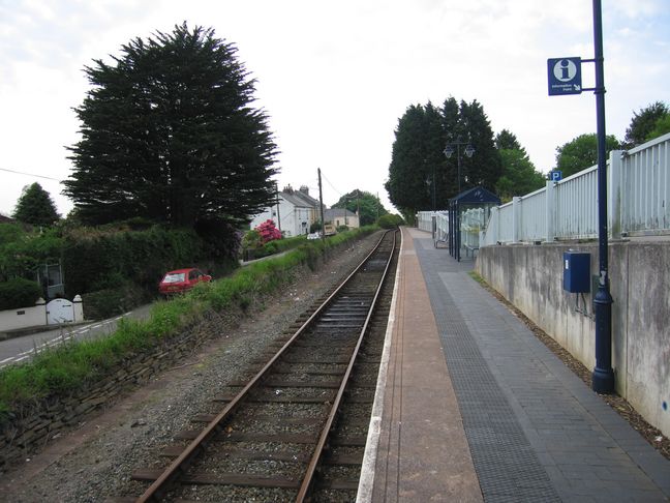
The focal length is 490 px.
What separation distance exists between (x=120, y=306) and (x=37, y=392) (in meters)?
15.9

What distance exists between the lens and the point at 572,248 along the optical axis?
7008mm

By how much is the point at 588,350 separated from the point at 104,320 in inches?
749

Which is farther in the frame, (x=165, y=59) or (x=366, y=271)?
(x=165, y=59)

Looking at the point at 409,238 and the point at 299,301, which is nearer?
the point at 299,301

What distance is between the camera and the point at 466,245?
23609mm

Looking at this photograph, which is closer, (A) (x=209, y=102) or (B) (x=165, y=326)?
(B) (x=165, y=326)

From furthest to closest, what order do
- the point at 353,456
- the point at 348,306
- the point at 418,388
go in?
1. the point at 348,306
2. the point at 418,388
3. the point at 353,456

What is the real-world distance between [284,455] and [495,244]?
37.1 feet

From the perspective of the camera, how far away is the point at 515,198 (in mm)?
11828

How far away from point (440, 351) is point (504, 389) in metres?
1.93

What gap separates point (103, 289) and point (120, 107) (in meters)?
10.9

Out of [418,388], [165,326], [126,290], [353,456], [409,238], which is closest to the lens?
[353,456]

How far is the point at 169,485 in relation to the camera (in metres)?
4.61

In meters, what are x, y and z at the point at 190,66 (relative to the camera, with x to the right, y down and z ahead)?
(-8.69, -11.12, 29.36)

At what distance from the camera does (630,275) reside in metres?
5.17

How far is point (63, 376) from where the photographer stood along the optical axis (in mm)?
6746

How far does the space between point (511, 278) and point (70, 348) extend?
367 inches

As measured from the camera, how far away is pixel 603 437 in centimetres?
463

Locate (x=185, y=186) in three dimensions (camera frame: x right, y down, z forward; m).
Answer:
(-9.17, -3.97, 29.91)

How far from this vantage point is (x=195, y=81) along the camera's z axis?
30.0 metres

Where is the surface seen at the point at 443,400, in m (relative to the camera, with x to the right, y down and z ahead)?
(1.29, 1.77, 5.82)

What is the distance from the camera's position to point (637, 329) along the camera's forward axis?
499cm
